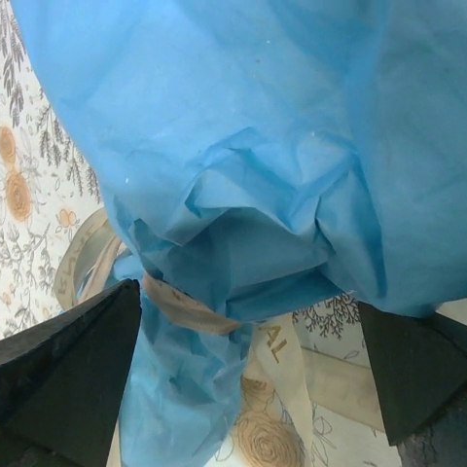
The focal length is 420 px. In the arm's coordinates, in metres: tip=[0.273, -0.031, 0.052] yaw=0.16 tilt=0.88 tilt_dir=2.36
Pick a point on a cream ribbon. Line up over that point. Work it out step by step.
Cream ribbon: pixel (335, 383)
Going straight down, the gripper lands at: (249, 290)
Offset right in the image ≈ 0.012 m
Offset up in the image ≈ -0.058 m
Image right, in the arm's axes = (cos(yaw), sin(yaw)) = (cos(0.16), sin(0.16)) = (0.987, 0.159)
Image up, in the arm's axes = (-sin(yaw), cos(yaw)) = (-0.159, 0.987)
Move = offset right × image right + offset up × image up = 0.012 × (0.987, 0.159) + (-0.058) × (-0.159, 0.987) = (0.021, -0.055) m
Goal = tip + move = (0.273, -0.031) + (0.021, -0.055) = (0.294, -0.086) m
Distance to move = √(0.021² + (-0.055)²) = 0.059 m
Lined up already (within 0.02 m)? 0.059 ≥ 0.02, so no
